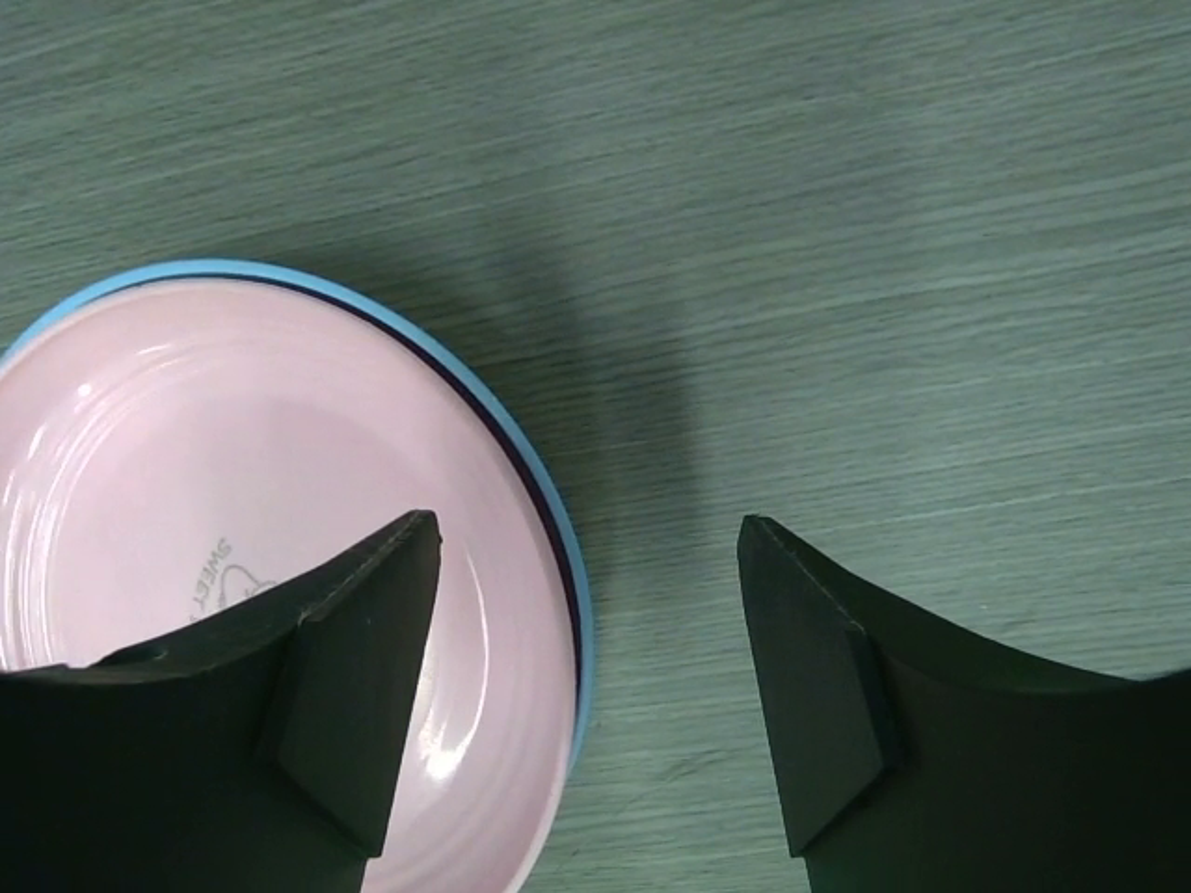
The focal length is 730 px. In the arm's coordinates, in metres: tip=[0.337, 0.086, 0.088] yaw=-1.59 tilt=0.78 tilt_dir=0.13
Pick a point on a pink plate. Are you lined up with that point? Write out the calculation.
Pink plate: pixel (209, 436)
Going straight down, the gripper lands at: (621, 482)
Gap right in the picture ≈ -0.116 m
Gap up in the picture ≈ 0.013 m
Picture right, in the arm's axes = (cos(yaw), sin(yaw)) = (cos(-1.59), sin(-1.59)) = (-0.019, -1.000)
Picture up, in the arm's axes = (-sin(yaw), cos(yaw)) = (1.000, -0.019)
Move = gap right · picture right + gap up · picture up = -0.116 · (-0.019, -1.000) + 0.013 · (1.000, -0.019) = (0.015, 0.116) m
Target = tip + move = (0.337, 0.086) + (0.015, 0.116) = (0.352, 0.202) m
Distance to move = √(0.015² + 0.116²) = 0.117 m
Lined up (within 0.02 m)? 0.117 ≥ 0.02, so no
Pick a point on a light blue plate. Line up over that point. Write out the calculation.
Light blue plate: pixel (179, 268)
Going straight down, the gripper lands at: (621, 482)
Gap right in the picture ≈ -0.107 m
Gap up in the picture ≈ 0.057 m
Picture right, in the arm's axes = (cos(yaw), sin(yaw)) = (cos(-1.59), sin(-1.59)) = (-0.019, -1.000)
Picture up, in the arm's axes = (-sin(yaw), cos(yaw)) = (1.000, -0.019)
Move = gap right · picture right + gap up · picture up = -0.107 · (-0.019, -1.000) + 0.057 · (1.000, -0.019) = (0.059, 0.106) m
Target = tip + move = (0.337, 0.086) + (0.059, 0.106) = (0.396, 0.192) m
Distance to move = √(0.059² + 0.106²) = 0.121 m
Lined up before moving (within 0.02 m)? 0.121 ≥ 0.02, so no
